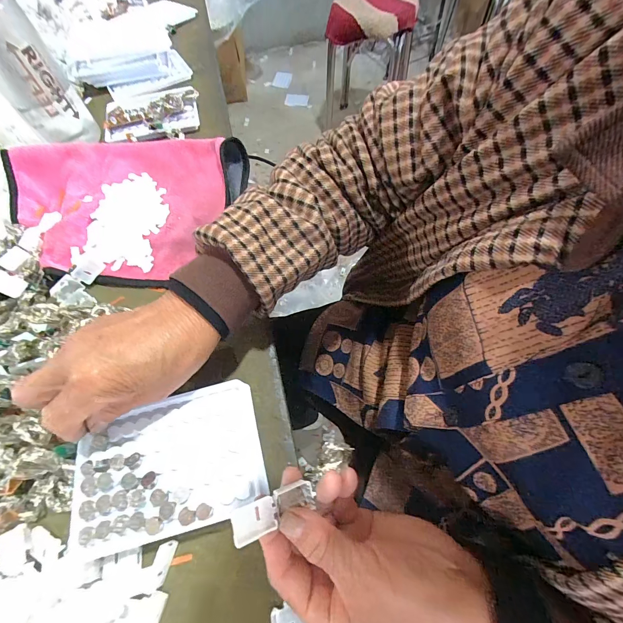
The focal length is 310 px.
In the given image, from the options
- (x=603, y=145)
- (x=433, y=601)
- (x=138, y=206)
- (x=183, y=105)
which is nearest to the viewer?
(x=603, y=145)

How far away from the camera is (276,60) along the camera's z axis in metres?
1.858

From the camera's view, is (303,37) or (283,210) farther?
(303,37)

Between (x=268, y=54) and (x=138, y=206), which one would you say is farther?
(x=268, y=54)

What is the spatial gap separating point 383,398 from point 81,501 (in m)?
0.257

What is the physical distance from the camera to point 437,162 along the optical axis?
232 millimetres

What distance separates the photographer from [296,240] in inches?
10.03

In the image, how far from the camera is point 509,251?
18.8 centimetres

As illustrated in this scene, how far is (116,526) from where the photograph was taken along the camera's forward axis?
0.706 feet

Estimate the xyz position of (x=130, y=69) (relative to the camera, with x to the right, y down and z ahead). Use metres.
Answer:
(-0.286, -0.382, 0.495)

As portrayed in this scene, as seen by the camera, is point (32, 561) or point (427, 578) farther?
point (32, 561)

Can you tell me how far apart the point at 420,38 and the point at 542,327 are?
6.579 feet

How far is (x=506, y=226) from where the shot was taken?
0.199 metres

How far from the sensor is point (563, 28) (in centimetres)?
15.9

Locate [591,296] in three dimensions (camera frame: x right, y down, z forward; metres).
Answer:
(0.145, -0.008, 0.162)

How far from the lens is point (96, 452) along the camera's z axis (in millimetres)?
239

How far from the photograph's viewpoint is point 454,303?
22.7cm

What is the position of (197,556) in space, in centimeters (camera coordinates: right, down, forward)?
(-8.4, 18.0, 23.0)

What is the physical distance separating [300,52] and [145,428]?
2.230 meters

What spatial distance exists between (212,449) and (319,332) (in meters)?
0.257

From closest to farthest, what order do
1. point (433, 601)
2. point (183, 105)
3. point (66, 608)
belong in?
point (433, 601) < point (66, 608) < point (183, 105)

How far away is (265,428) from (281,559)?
0.093 m

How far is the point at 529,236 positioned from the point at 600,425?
0.109 meters
